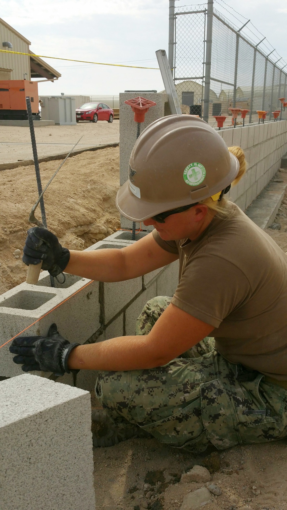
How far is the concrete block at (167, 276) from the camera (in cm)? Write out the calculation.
Edge pixels: (173, 261), (171, 296)
Physical size ≈ 33.0 cm
Apparent size = √((173 - 171)² + (296 - 261)²) = 35 px
Focal length ≈ 430 px
Distance from the camera = focal length · physical size / apparent size = 430 · 33.0 / 35 = 405.4 cm
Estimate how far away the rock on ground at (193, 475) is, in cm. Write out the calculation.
Edge pixels: (181, 475), (210, 476)
Physical size ≈ 12.6 cm
Apparent size = √((210 - 181)² + (476 - 475)²) = 29 px
Distance from the camera = focal length · physical size / apparent size = 430 · 12.6 / 29 = 186.8 cm
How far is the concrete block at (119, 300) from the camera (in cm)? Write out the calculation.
Edge pixels: (105, 282), (105, 323)
Physical size ≈ 28.8 cm
Apparent size = 323 - 282 = 41 px
Distance from the camera = focal length · physical size / apparent size = 430 · 28.8 / 41 = 302.0 cm
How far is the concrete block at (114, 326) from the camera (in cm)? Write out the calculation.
Edge pixels: (122, 312), (105, 339)
Physical size ≈ 23.3 cm
Apparent size = √((122 - 105)² + (339 - 312)²) = 32 px
Distance from the camera = focal length · physical size / apparent size = 430 · 23.3 / 32 = 313.1 cm
